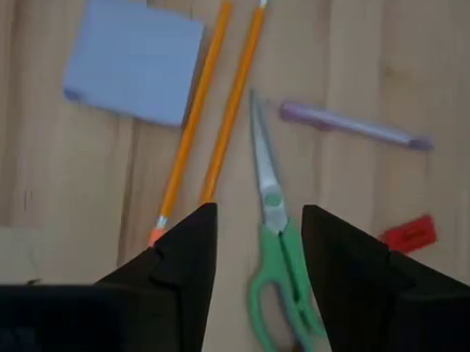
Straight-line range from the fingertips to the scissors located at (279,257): 14.1 centimeters.
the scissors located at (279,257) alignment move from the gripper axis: Right by 2.2 centimeters; down by 8.8 centimeters.
